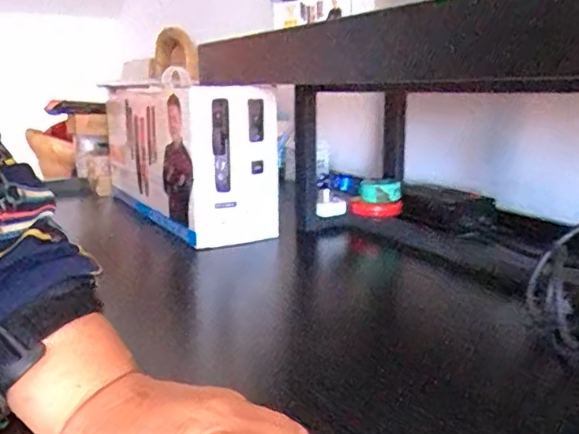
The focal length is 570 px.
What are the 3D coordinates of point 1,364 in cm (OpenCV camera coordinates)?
(-15.1, 7.7, 29.9)

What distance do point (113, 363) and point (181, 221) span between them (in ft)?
1.829

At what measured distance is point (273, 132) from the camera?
2.750 feet

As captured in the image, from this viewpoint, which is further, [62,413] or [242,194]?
[242,194]

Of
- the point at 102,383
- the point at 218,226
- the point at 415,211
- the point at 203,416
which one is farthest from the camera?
the point at 415,211

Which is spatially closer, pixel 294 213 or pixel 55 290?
pixel 55 290

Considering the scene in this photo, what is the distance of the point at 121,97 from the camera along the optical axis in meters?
1.040

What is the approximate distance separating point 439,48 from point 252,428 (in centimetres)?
47.6

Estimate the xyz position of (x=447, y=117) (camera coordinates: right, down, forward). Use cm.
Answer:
(27.1, -17.1, 98.0)

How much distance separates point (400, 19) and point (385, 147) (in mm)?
420

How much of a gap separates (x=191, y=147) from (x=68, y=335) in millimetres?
519

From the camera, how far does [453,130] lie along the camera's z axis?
39.40 inches

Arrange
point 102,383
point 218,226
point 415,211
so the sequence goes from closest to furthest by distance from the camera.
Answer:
point 102,383 < point 218,226 < point 415,211

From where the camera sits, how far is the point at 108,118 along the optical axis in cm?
119.2

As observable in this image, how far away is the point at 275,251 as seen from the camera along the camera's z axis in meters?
0.912

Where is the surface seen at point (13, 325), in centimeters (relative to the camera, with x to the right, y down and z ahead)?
(-14.6, 5.7, 30.3)

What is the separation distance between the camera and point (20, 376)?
30.0 cm

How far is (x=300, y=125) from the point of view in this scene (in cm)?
93.0

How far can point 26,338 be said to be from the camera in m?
0.304

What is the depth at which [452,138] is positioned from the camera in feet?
3.328

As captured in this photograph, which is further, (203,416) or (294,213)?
(294,213)

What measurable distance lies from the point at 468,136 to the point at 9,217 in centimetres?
82.4

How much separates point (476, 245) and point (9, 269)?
63.3 centimetres
